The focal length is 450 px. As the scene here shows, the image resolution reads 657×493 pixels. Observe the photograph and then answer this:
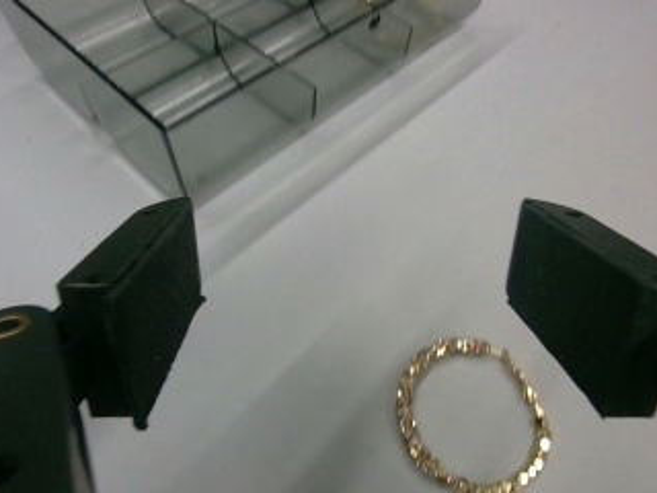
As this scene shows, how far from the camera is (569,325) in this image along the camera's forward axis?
0.083 m

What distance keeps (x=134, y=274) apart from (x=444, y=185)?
13.6 cm

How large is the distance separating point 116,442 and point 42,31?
13.9 cm

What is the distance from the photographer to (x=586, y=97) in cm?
21.3

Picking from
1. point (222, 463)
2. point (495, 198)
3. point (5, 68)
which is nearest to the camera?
point (222, 463)

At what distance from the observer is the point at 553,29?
244 millimetres

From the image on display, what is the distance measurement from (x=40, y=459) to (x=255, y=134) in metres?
0.132

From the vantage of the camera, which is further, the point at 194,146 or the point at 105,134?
the point at 105,134

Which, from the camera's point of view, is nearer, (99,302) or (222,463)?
(99,302)

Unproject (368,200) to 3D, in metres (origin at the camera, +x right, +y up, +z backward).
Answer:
(0.016, 0.018, -0.175)

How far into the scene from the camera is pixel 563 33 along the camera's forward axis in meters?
0.242

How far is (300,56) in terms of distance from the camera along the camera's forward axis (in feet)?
0.484

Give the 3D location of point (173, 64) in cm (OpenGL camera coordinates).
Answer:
(-7.1, 8.4, -20.3)

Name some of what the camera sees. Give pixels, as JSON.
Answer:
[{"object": "box", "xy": [237, 83]}]

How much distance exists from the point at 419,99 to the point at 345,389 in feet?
0.455

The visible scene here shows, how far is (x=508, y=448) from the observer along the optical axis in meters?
0.128

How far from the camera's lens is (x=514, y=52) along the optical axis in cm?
23.1

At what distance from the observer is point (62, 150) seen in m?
0.180
